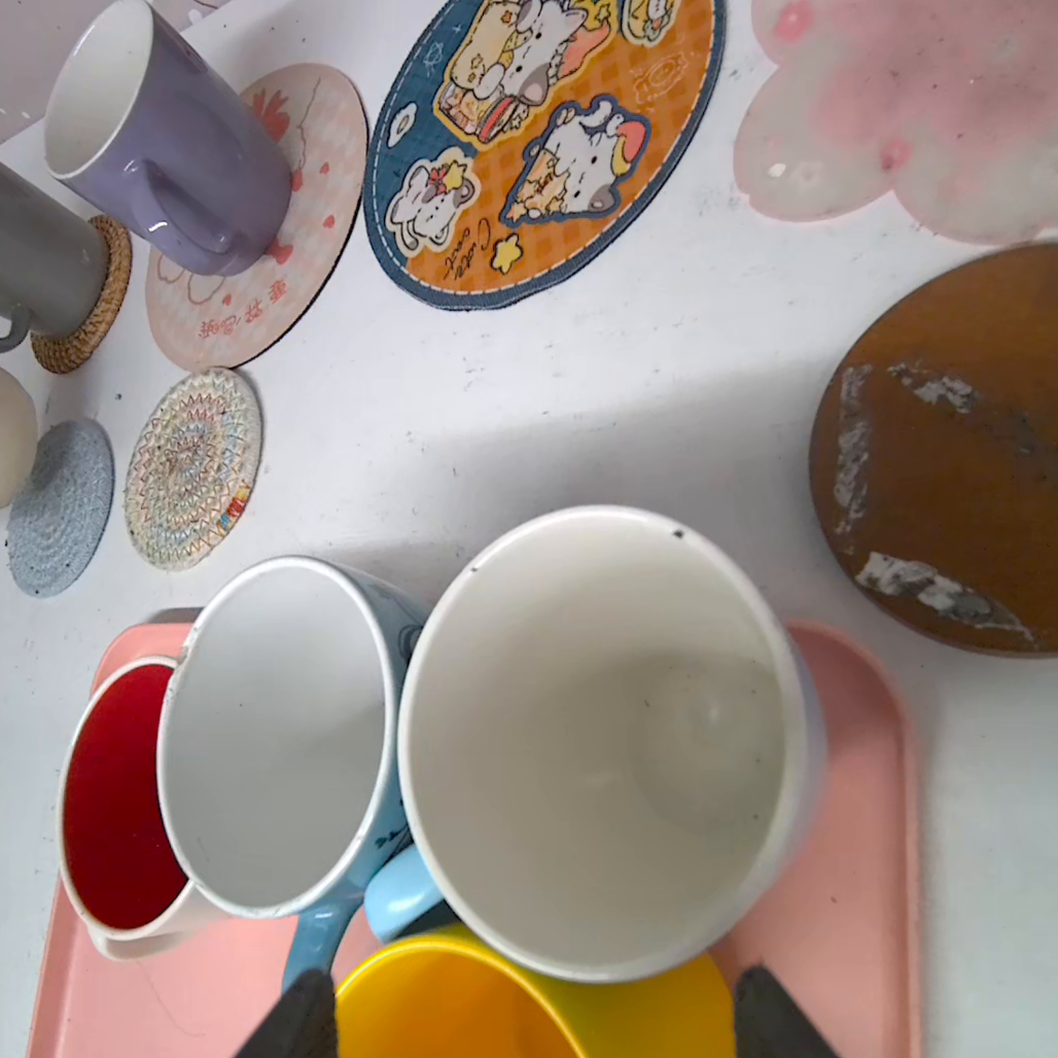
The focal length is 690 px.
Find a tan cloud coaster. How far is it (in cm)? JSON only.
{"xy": [59, 351], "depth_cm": 47.0}
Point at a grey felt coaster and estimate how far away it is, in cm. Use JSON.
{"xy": [59, 515], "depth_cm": 42.9}
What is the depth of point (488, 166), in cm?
31.6
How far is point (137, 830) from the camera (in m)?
0.252
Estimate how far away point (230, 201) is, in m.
0.353
